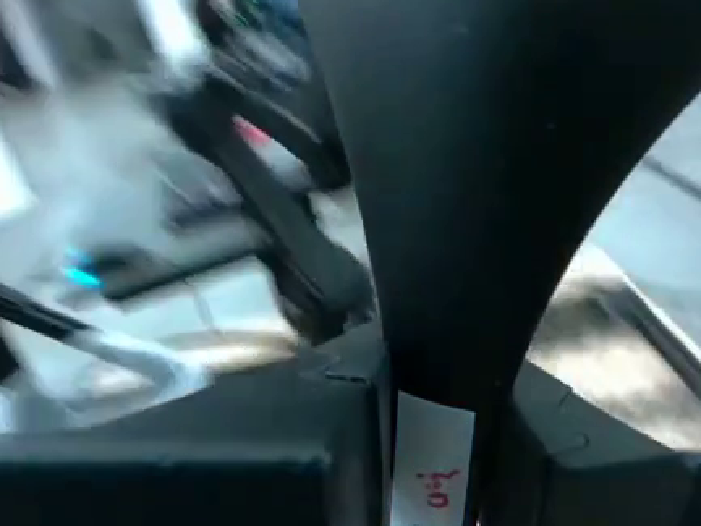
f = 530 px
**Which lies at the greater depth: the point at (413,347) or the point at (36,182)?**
point at (36,182)

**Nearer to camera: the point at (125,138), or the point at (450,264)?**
point at (450,264)

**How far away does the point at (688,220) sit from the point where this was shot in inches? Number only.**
93.9

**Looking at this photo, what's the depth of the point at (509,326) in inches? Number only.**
3.0

